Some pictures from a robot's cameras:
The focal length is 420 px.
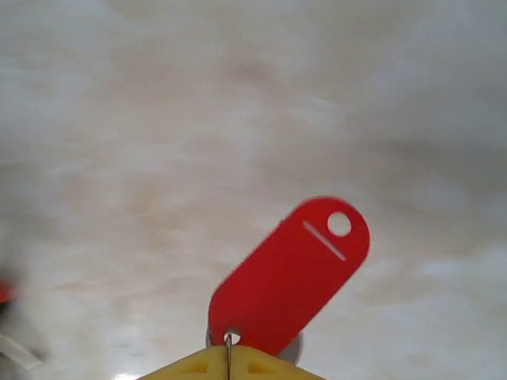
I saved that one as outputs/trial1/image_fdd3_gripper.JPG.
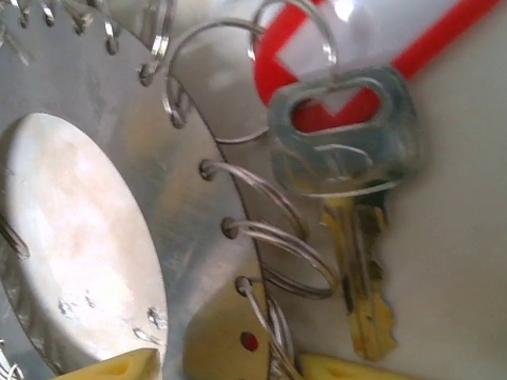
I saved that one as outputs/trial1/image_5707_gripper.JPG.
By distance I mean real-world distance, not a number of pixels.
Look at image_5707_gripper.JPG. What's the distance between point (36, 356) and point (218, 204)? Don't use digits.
Four inches
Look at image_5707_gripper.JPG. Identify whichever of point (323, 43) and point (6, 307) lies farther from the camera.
Point (6, 307)
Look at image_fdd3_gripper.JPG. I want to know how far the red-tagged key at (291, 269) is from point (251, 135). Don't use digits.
Four inches
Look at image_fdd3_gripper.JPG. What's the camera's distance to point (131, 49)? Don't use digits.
Nine inches
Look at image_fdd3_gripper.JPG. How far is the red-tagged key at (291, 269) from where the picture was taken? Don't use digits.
Four inches
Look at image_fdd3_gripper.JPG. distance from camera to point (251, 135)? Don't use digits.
Eight inches
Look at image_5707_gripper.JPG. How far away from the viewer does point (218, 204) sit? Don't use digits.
Three inches
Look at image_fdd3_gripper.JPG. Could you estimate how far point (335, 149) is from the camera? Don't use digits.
Seven inches
